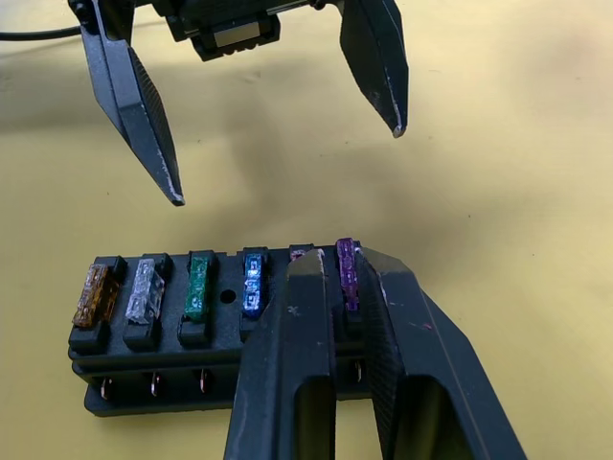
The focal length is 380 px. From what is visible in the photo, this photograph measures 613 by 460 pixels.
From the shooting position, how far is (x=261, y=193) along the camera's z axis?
0.579 ft

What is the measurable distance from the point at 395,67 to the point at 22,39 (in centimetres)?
28.2

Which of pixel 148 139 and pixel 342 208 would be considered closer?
pixel 148 139

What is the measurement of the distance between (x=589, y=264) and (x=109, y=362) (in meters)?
0.175

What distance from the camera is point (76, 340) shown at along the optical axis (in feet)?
0.329

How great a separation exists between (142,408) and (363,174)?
13.0 centimetres

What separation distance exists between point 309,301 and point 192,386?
66mm

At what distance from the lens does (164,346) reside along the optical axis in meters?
0.105

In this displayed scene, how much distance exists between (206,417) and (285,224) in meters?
0.080

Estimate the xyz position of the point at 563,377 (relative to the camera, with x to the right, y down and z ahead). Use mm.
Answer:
(85, 50, 122)

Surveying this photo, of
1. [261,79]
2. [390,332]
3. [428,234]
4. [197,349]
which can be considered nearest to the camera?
[390,332]

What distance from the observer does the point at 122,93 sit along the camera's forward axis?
0.389 feet

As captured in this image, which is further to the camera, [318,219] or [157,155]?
[318,219]

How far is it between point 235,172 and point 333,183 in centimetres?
4.9

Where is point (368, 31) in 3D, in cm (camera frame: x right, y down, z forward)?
(2.2, -6.9, 13.2)

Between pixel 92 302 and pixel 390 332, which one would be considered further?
pixel 92 302

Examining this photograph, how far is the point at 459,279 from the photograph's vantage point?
145 millimetres

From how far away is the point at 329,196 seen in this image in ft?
0.568

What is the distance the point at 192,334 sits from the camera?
0.335 feet

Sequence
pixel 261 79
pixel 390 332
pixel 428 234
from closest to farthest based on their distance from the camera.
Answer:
1. pixel 390 332
2. pixel 428 234
3. pixel 261 79

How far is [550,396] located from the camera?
0.119 meters

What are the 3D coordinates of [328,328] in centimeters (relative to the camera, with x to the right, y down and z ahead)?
(0.4, 1.8, 6.6)

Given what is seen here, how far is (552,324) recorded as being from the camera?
0.133 meters
